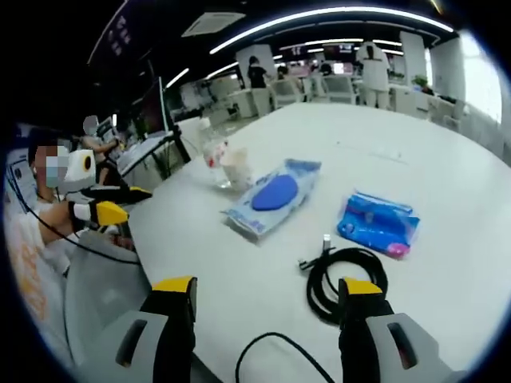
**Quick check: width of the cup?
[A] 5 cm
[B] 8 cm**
A

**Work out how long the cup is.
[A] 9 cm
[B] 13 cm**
A

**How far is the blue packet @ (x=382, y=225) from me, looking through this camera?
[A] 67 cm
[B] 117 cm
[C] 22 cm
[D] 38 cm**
C

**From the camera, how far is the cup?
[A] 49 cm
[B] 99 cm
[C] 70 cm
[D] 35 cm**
D

